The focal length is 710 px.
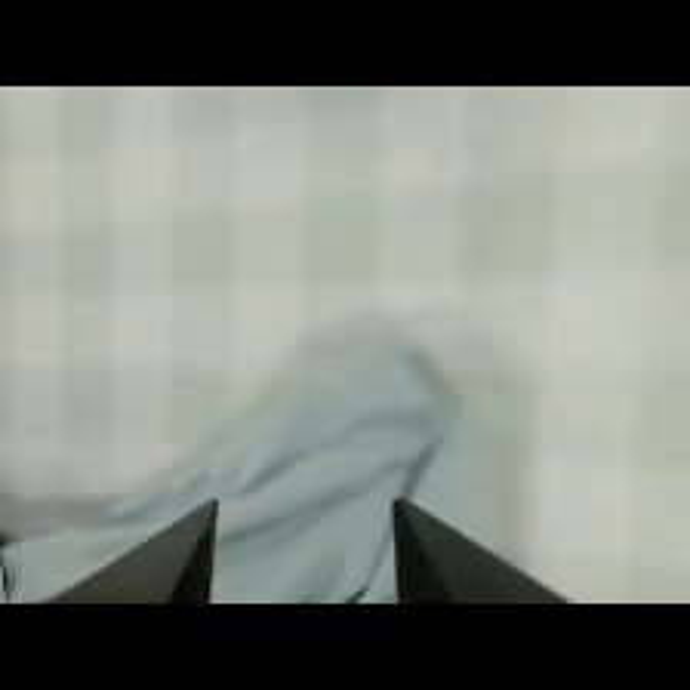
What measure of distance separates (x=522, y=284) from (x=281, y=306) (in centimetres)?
12.1

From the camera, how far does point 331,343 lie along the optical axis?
0.362 meters

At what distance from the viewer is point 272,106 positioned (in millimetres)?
362

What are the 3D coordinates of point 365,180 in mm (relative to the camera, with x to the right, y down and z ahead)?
(32, -99, 345)

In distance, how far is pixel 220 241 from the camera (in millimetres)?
382

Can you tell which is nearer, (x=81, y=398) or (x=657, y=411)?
(x=657, y=411)

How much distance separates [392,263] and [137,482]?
0.198m

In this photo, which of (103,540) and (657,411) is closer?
(657,411)

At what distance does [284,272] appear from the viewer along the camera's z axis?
368 mm

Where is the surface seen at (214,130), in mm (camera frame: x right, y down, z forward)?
(-46, -135, 377)

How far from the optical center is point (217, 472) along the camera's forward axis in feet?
1.286

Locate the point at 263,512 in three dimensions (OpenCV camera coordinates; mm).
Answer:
(-20, 70, 380)

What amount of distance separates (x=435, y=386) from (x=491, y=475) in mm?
49

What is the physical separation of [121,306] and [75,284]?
0.120 feet

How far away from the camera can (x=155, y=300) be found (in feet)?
1.324

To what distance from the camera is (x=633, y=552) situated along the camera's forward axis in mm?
308

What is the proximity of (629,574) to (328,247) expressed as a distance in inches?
8.08

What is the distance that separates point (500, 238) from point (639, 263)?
0.192 feet

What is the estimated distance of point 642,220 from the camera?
29.6 centimetres

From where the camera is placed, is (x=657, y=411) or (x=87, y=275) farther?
(x=87, y=275)

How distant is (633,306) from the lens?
301 mm
